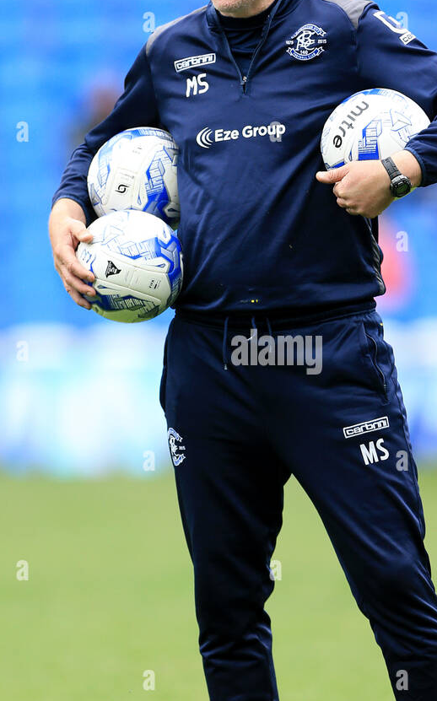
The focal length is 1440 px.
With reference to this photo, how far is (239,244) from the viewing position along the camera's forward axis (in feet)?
12.2

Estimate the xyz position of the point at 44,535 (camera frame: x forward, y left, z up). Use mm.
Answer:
(10440, 1255, -1332)

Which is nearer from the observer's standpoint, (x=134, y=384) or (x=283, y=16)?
(x=283, y=16)

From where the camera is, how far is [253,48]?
3830 mm

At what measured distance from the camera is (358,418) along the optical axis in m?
3.64

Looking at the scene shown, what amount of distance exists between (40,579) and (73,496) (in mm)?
3818

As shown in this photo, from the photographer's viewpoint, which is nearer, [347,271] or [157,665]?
[347,271]

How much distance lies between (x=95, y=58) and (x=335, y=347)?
52.9 feet

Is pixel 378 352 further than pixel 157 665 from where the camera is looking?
No

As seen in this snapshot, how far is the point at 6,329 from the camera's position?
17.0 metres

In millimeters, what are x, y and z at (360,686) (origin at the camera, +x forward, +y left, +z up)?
(6265, -621, -1469)

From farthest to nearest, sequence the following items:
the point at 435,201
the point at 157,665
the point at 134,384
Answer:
1. the point at 435,201
2. the point at 134,384
3. the point at 157,665

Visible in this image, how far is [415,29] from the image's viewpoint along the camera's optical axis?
62.5 ft

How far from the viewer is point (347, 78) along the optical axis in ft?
12.4

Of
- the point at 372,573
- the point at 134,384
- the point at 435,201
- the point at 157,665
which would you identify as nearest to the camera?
the point at 372,573

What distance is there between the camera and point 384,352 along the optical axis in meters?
3.73

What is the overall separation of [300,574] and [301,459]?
5.57 meters

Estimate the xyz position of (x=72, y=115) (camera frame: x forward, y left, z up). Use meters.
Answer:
(18.81, 1.87, 3.03)

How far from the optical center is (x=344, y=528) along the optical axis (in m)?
3.62

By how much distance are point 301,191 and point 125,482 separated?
10291mm

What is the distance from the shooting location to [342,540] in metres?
3.64

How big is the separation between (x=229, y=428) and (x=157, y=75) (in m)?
1.01

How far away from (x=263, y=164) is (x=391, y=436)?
77 centimetres
